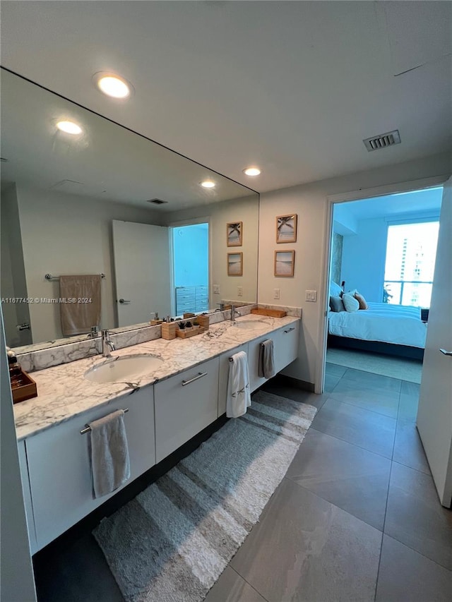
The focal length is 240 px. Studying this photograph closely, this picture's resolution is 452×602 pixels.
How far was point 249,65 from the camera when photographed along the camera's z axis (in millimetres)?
1066

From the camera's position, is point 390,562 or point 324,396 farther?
point 324,396

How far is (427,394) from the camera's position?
192 cm

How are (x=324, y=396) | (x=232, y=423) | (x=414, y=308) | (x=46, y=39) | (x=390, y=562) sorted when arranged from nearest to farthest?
1. (x=46, y=39)
2. (x=390, y=562)
3. (x=232, y=423)
4. (x=324, y=396)
5. (x=414, y=308)

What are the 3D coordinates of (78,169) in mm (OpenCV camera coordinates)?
(-922, -827, 1506)

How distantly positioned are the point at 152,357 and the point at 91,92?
151 centimetres

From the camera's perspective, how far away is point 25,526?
2.16ft

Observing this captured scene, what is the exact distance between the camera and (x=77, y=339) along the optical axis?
152 centimetres

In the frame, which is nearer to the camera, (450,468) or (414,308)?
(450,468)

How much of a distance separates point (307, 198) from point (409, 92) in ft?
4.43

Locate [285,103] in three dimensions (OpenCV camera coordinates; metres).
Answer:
(0.33, -1.08, 1.31)

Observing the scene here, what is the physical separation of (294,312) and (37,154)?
8.33ft

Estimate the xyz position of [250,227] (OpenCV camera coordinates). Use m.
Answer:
(0.29, -0.89, 2.91)

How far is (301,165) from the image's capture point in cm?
211

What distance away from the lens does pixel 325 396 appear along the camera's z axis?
2691mm

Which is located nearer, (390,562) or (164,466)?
(390,562)

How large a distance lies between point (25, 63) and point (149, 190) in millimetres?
961

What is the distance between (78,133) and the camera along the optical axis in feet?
4.71

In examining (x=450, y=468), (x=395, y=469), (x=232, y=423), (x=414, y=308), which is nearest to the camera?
(x=450, y=468)

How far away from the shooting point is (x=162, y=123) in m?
1.50

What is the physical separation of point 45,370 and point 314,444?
200 cm

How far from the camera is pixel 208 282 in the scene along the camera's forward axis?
103 inches

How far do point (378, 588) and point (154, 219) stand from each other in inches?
100.0
